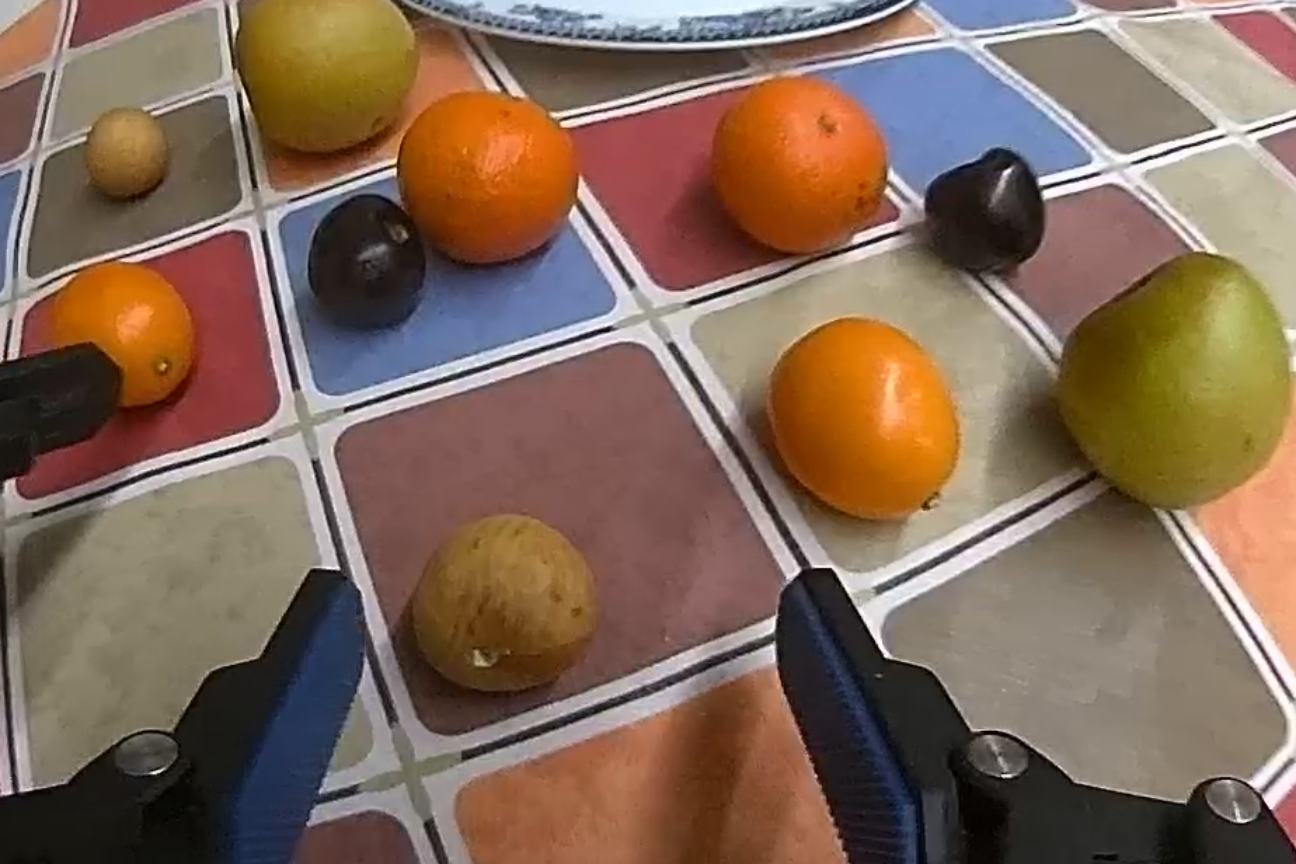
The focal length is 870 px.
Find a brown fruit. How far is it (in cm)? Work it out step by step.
Position in the image: (505, 605)
Opposite edges: (435, 553), (574, 665)
Size in pixels = sqrt((574 - 435)**2 + (665 - 553)**2) = 179 px
Actual size ~ 2.7 cm
Depth = focal length * actual size / size in pixels = 870 * 2.7 / 179 = 13.1 cm
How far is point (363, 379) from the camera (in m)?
0.179
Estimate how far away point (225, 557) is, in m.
0.154
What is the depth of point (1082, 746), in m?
0.119
